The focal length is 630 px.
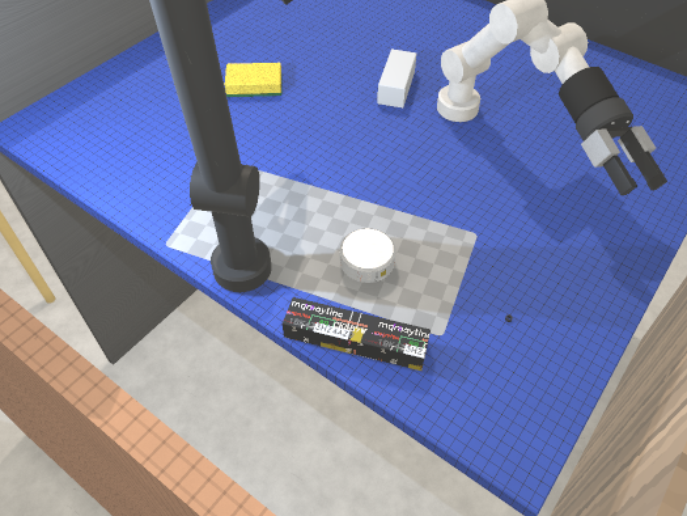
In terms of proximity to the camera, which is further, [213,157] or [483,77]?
[483,77]

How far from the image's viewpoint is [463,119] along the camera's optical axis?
3.834 feet

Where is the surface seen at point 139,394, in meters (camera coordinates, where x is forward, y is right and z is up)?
(1.766, -0.565, -0.380)

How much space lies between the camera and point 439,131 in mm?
1160

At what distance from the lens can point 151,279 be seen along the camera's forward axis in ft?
5.805

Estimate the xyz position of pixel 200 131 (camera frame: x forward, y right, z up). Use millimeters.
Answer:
(703, -159, 141)

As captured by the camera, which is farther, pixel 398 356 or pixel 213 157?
pixel 398 356

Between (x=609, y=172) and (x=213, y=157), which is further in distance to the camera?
(x=609, y=172)

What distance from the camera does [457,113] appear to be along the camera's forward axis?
1157mm

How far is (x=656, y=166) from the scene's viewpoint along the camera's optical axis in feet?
3.014

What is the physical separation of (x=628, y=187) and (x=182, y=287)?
137.9 centimetres

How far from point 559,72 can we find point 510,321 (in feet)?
1.329

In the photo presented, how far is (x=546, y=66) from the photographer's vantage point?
0.993 metres

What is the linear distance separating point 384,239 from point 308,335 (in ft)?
0.643

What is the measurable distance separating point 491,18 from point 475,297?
17.16 inches

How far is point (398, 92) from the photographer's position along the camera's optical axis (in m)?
1.175

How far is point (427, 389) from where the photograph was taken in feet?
2.748
